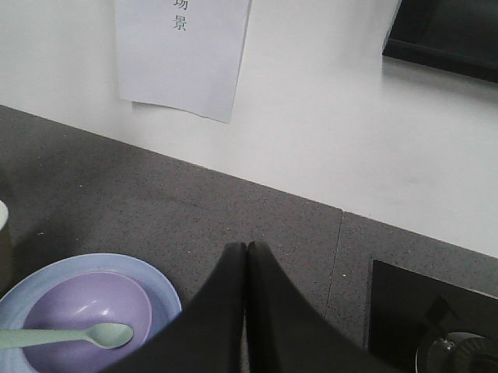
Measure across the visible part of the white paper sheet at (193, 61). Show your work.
Actual span: about 21.4 cm
Opposite edges: (117, 61), (240, 61)
Apparent span = 240 - 117 = 123 px
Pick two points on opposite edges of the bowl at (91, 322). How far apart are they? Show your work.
Actual span: about 13.2 cm
Opposite edges: (25, 322), (150, 322)
Apparent span = 150 - 25 = 125 px
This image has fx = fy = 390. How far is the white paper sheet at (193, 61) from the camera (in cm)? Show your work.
Depth = focal length * actual span / apparent span = 390 * 21.4 / 123 = 67.9 cm
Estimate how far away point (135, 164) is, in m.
0.76
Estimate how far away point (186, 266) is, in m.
0.58
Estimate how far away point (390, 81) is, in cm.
57.7
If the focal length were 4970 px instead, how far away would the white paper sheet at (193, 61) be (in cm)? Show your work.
Depth = focal length * actual span / apparent span = 4970 * 21.4 / 123 = 864.7 cm
